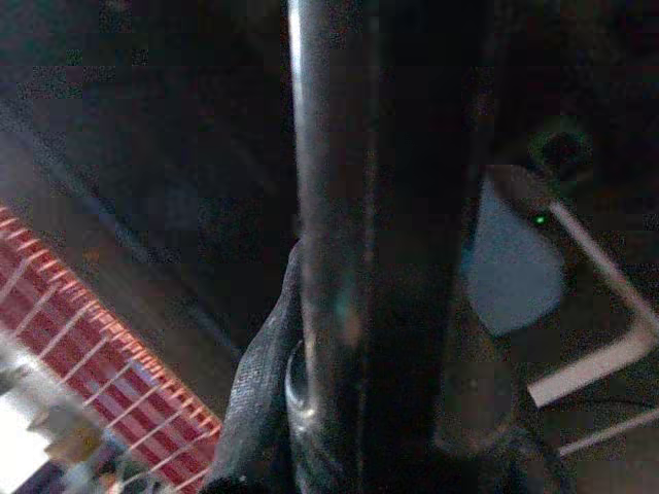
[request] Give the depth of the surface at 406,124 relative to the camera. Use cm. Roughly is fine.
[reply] approx. 5 centimetres
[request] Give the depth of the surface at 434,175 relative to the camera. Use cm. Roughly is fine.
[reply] approx. 5 centimetres
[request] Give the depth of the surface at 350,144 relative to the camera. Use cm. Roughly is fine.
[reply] approx. 5 centimetres
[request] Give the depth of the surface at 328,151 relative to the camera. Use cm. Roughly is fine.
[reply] approx. 5 centimetres
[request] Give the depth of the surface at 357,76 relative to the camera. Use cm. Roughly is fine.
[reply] approx. 5 centimetres
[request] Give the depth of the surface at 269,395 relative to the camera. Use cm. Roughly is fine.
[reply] approx. 6 centimetres
